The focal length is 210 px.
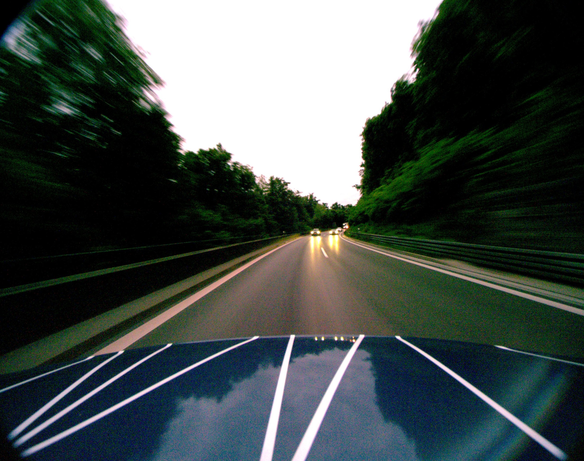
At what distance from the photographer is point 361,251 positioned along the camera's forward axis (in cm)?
1514

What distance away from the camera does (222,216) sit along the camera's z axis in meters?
22.8

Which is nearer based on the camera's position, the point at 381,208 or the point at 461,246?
the point at 461,246

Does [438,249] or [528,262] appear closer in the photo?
[528,262]

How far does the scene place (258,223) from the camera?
32264 millimetres

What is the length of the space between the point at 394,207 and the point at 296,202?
60133 mm

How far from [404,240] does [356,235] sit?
55.9ft

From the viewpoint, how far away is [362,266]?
8966 mm

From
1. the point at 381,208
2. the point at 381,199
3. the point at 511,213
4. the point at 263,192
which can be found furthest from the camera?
the point at 263,192

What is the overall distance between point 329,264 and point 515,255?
20.3ft

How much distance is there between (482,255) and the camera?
7.08 meters

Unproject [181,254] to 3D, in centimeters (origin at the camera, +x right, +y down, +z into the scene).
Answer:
(-808, 153, 1479)

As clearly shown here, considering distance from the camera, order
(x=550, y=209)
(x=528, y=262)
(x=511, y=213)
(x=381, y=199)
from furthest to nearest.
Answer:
(x=381, y=199)
(x=511, y=213)
(x=528, y=262)
(x=550, y=209)

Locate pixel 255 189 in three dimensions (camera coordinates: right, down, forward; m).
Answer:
(-10.53, -11.93, 57.16)

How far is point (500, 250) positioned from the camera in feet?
21.7

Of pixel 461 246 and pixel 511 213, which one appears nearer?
pixel 511 213

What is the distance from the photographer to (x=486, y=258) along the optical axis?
6.95 metres

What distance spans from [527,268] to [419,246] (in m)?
5.74

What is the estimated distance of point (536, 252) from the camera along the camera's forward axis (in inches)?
217

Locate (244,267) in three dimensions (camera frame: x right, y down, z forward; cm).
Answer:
(-228, 160, 958)

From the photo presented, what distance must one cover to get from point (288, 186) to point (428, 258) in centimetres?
6415

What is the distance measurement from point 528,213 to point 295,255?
10.2m

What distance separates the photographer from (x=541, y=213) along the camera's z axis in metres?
5.42
